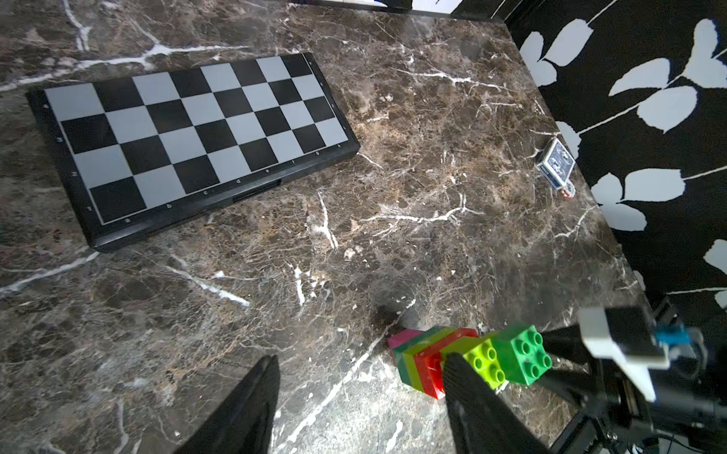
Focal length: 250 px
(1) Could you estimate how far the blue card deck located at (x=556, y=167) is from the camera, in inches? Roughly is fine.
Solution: ~20 in.
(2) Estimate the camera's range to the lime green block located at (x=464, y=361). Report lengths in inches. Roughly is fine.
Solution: ~3 in.
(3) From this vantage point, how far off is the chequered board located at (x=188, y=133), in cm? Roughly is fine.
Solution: ~26 cm.
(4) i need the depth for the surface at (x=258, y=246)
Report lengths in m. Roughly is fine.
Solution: ~0.28 m.
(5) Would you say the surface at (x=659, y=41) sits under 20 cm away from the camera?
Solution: No.
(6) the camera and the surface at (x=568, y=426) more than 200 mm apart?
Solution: Yes.
